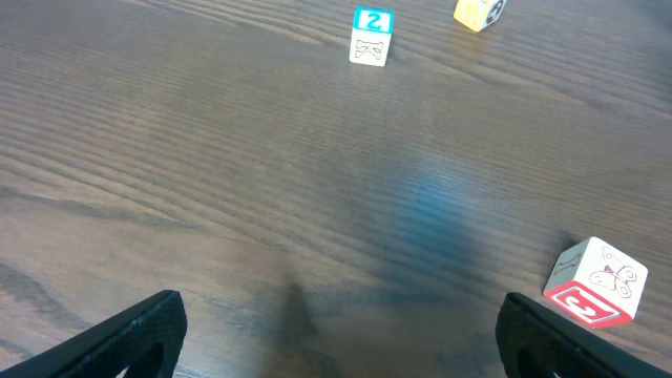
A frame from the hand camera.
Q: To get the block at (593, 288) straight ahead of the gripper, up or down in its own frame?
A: down
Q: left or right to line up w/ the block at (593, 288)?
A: right
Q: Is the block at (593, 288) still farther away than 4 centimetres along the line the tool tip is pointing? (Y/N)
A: Y
